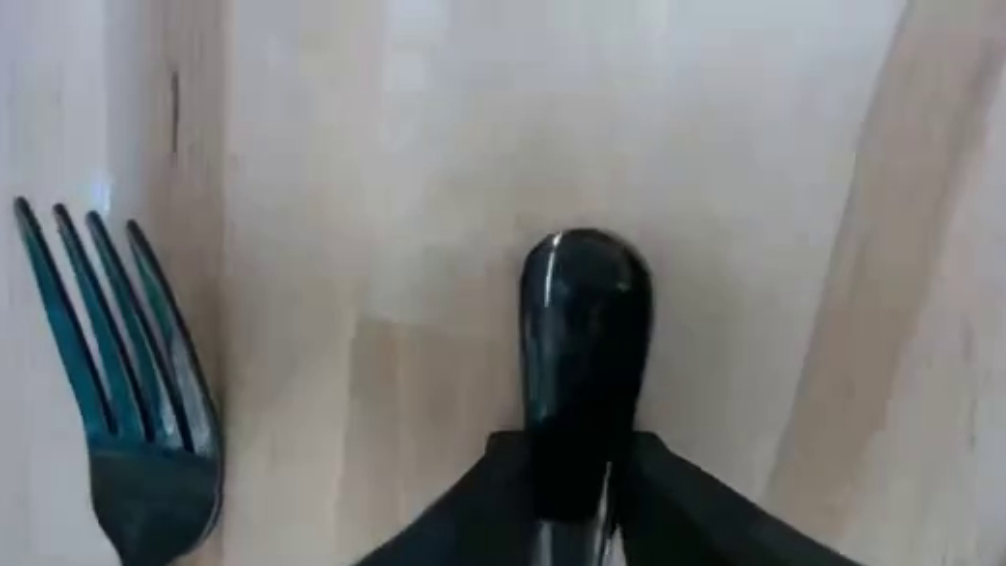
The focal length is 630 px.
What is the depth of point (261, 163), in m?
0.08
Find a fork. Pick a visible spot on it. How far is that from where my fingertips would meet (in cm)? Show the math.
Where the fingertips would meet: pixel (579, 461), depth ≈ 11.0 cm
Fork: pixel (143, 404), depth ≈ 8.7 cm
Forward = object depth - fingertip depth = 8.7 - 11.0 = -2.3 cm
Right of the fingertips ≈ -6.3 cm
Down from the fingertips ≈ -1.2 cm
Distance = sqrt(forward^2 + right^2 + down^2) = sqrt((-2.3)^2 + (-6.3)^2 + (-1.2)^2) = 6.8 cm
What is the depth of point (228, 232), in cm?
8.0
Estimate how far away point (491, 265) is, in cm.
7.7
